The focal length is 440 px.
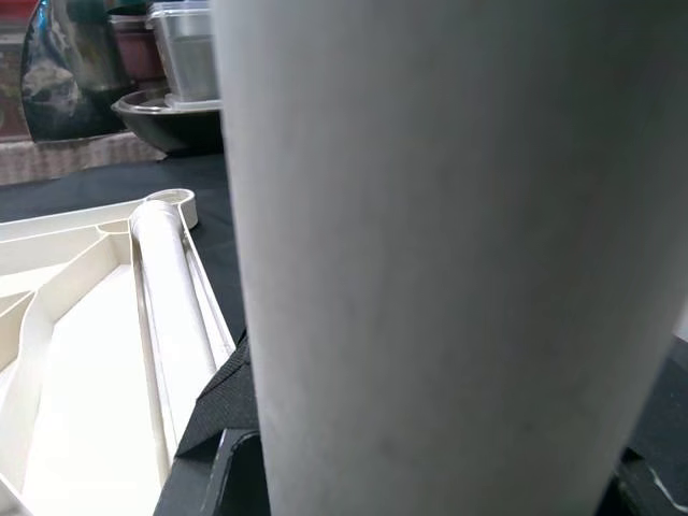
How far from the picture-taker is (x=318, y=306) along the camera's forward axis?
0.169ft

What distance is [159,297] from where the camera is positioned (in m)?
0.314

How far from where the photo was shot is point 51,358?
0.960ft

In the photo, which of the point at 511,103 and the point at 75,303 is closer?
the point at 511,103

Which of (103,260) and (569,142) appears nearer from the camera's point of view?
(569,142)

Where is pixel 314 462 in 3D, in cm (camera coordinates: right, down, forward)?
(-0.4, 2.9, 6.1)

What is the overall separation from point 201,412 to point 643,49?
0.242 ft

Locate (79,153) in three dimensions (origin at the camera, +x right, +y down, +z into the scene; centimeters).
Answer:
(-57.2, -21.5, 93.6)

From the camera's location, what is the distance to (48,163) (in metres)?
0.925

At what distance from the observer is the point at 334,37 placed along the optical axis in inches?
1.64

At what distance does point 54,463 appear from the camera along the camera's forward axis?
0.220 metres

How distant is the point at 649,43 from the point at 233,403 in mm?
70

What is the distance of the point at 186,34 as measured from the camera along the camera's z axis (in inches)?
25.11

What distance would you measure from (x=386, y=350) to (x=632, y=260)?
1.10 inches

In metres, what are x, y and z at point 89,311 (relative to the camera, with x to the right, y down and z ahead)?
(-0.199, 0.045, 0.340)

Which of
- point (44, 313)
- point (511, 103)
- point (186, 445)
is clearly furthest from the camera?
point (44, 313)

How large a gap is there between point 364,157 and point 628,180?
1.03 inches

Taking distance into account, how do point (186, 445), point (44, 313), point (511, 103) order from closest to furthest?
1. point (511, 103)
2. point (186, 445)
3. point (44, 313)

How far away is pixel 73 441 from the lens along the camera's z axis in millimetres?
233

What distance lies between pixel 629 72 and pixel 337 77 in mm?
27

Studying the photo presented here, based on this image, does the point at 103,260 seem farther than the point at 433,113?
Yes

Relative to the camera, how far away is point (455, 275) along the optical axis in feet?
0.152

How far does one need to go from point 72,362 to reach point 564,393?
0.320 m
